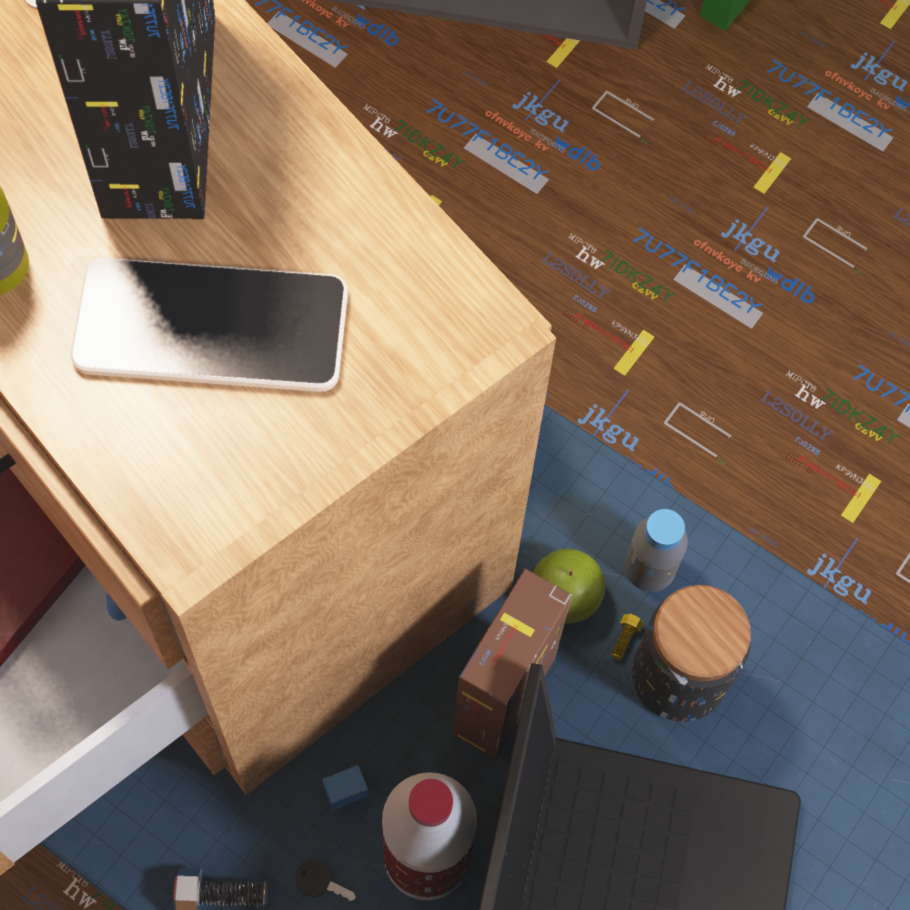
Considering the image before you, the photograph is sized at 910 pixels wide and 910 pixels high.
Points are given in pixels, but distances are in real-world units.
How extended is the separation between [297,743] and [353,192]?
0.482m

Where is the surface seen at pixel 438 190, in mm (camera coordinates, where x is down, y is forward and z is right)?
(-393, 2568, -25)

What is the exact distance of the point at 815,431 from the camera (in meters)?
2.427

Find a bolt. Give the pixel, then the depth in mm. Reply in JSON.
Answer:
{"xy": [626, 634], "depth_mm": 1411}

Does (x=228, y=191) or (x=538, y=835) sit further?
(x=538, y=835)

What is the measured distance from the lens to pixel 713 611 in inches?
51.28

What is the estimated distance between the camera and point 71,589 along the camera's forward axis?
125.3 cm

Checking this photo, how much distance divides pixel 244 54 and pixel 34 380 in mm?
258

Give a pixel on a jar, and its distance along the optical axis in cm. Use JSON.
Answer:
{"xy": [691, 652], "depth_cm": 128.9}

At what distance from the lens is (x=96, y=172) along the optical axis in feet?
3.285

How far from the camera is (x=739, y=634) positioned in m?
1.296

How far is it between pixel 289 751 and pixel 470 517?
0.924 feet

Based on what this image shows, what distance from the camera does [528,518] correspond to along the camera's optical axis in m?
1.461

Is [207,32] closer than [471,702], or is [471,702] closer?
[207,32]

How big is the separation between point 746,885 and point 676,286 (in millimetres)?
1320

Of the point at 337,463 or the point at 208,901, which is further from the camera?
the point at 208,901

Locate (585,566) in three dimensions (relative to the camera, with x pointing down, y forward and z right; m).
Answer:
(0.090, 1.389, 0.105)

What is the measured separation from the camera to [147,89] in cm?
92.8

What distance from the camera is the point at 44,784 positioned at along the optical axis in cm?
109.7
